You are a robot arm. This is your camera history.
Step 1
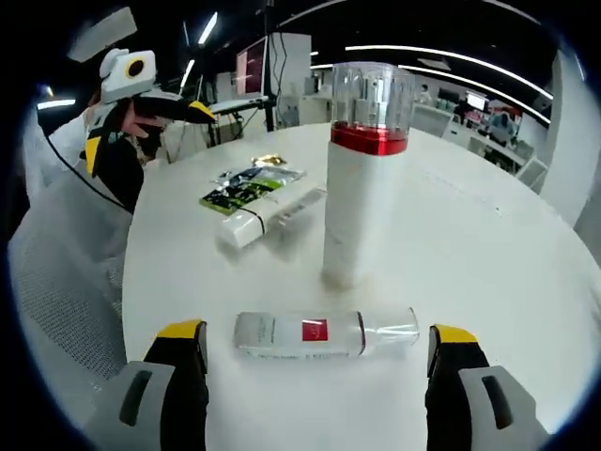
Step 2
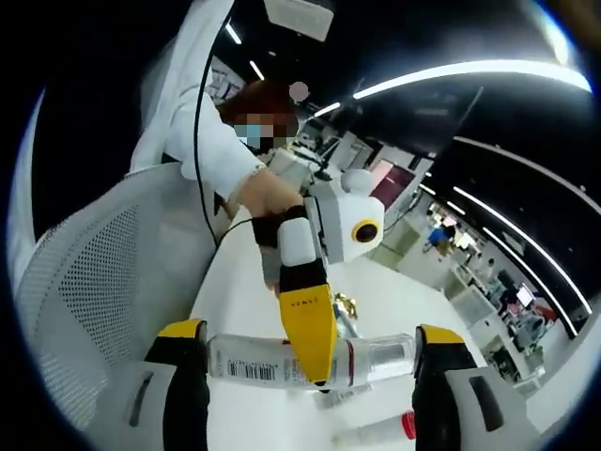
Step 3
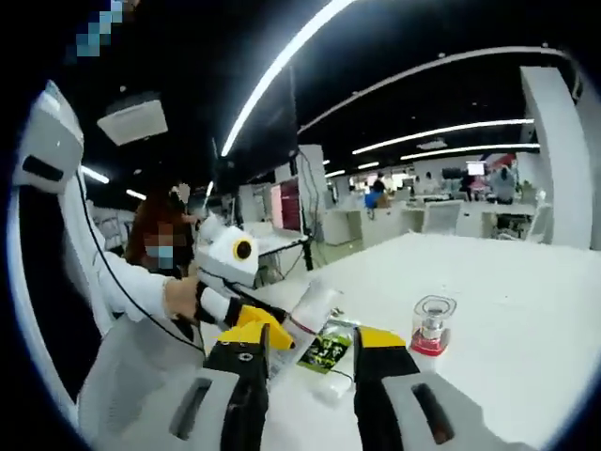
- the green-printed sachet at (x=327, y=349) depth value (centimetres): 34
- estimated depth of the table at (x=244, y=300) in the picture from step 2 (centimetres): 31
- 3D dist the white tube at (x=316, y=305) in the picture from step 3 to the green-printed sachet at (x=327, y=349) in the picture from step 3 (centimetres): 25
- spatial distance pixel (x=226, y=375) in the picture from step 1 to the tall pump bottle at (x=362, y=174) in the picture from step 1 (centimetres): 16
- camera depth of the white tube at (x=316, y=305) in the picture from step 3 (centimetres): 15
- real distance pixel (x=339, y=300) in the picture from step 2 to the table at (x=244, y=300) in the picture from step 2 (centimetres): 23
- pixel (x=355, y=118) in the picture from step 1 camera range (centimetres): 9
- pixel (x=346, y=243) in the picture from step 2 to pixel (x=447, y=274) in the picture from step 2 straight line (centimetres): 273
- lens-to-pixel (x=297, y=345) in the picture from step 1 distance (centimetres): 11
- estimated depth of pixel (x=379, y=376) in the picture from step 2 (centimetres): 9
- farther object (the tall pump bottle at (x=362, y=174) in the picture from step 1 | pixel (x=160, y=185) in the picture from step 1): pixel (x=160, y=185) in the picture from step 1
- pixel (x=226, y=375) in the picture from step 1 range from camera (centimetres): 11
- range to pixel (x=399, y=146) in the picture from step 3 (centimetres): 494
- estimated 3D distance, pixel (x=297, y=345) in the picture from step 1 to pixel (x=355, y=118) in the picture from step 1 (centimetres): 13
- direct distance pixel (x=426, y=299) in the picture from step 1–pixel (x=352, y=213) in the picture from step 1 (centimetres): 12
